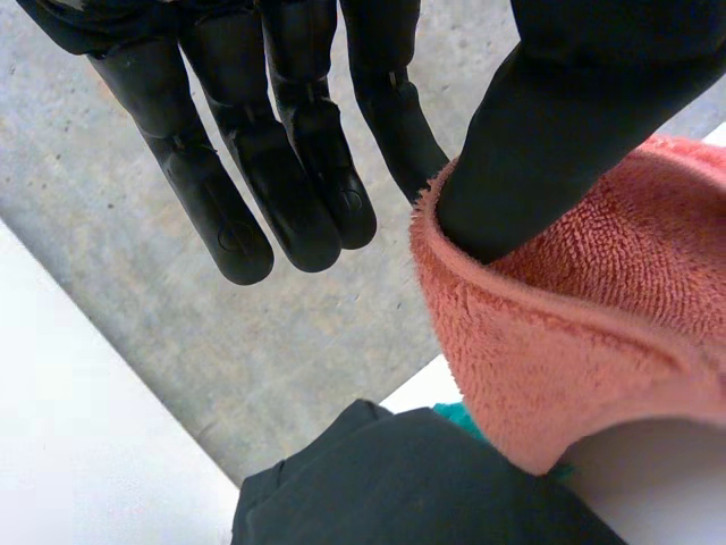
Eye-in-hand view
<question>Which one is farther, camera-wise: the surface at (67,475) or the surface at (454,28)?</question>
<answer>surface at (454,28)</answer>
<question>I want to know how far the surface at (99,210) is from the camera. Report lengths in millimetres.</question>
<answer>617</answer>
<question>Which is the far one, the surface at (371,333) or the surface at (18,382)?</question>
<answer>surface at (371,333)</answer>
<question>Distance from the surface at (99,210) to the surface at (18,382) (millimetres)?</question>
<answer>266</answer>
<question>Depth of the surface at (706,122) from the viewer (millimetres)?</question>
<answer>728</answer>
